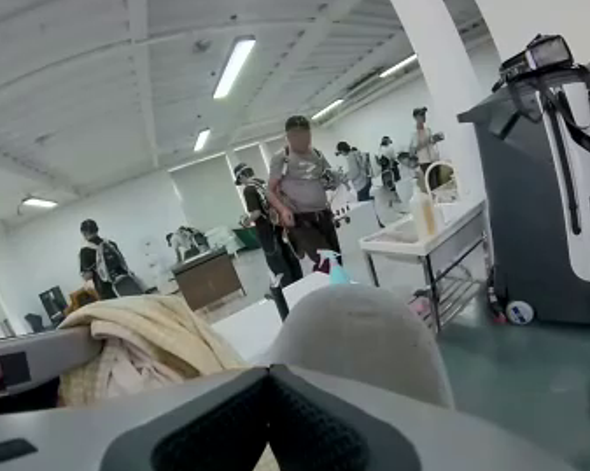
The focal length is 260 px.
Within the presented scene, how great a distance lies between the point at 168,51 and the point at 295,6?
1.318 metres

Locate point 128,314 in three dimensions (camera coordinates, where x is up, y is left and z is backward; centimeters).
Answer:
(-5.5, 11.3, -15.7)

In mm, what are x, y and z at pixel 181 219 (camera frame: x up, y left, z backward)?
(326, 2318, -5093)

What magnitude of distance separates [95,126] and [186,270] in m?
2.252

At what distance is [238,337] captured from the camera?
990 mm

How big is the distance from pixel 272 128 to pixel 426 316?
495.1cm

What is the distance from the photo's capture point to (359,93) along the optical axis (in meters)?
5.227

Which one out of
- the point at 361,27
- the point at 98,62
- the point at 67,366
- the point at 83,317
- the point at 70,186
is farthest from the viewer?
the point at 70,186

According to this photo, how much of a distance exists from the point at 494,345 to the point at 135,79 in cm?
358.4

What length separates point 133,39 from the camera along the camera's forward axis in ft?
5.082

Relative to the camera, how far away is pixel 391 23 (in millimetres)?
3040

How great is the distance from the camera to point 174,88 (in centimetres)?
283.5

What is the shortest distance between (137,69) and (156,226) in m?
3.537

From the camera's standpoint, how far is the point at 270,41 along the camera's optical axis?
2.670 meters

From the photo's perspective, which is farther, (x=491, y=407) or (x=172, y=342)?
(x=491, y=407)

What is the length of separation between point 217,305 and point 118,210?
3.077 m

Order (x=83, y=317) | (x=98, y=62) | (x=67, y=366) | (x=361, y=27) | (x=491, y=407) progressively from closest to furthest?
(x=67, y=366)
(x=83, y=317)
(x=491, y=407)
(x=98, y=62)
(x=361, y=27)

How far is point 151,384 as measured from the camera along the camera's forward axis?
144 mm

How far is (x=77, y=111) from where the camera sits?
7.247ft

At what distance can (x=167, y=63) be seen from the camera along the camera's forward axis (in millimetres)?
2279

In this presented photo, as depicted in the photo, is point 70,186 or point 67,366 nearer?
point 67,366

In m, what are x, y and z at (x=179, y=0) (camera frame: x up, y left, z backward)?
(1.810, 0.845, -1.517)

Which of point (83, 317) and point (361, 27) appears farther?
point (361, 27)
